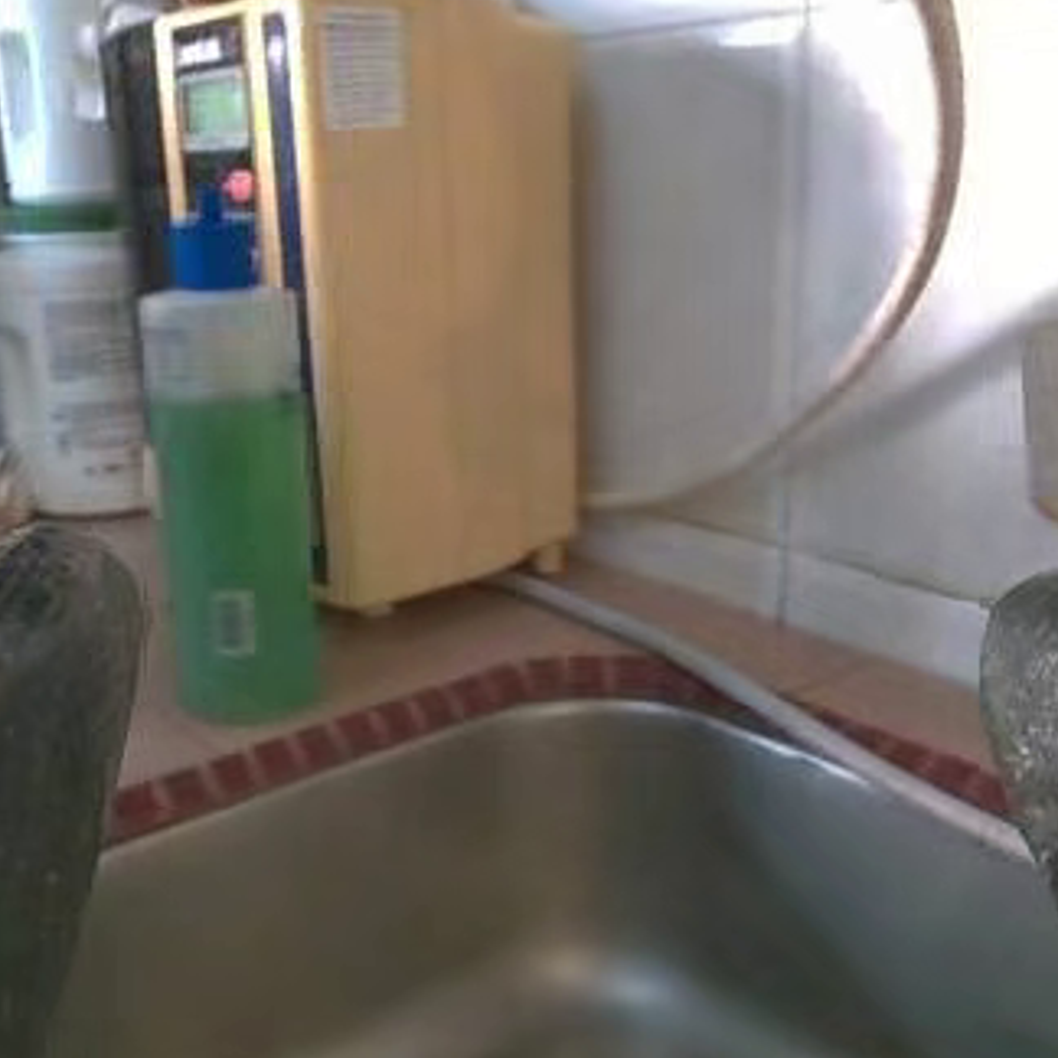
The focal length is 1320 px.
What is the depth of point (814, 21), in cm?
54.7
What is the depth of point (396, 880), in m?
0.546
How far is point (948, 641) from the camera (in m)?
0.549
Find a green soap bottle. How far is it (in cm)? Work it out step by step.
Position in the image: (220, 334)
Endpoints: (156, 462), (305, 449)
Size in pixels = √((305 − 156)² + (462 − 449)²) = 150 px
Real size ≈ 5.8 cm
Distance = focal length × real size / size in pixels = 1320 × 5.8 / 150 = 51.0 cm
